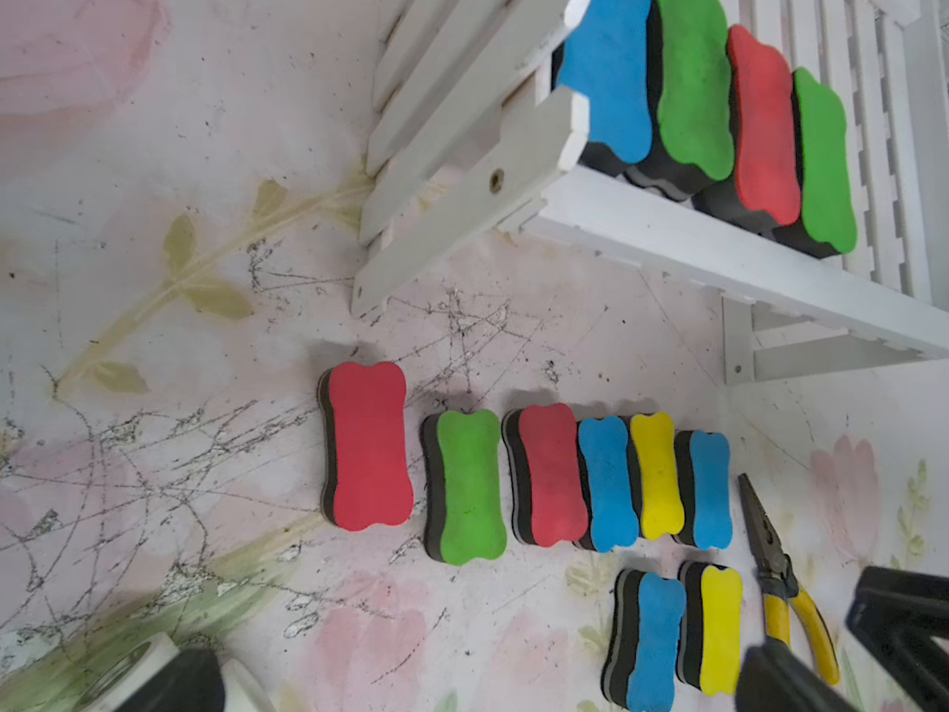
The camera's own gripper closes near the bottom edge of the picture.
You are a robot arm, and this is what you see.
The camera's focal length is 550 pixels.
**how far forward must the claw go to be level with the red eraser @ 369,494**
Something like 135 mm.

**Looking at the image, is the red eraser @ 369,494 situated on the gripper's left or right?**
For the red eraser @ 369,494, it's left.

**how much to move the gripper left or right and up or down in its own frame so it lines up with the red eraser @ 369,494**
Move 50 mm to the left and 71 mm down.

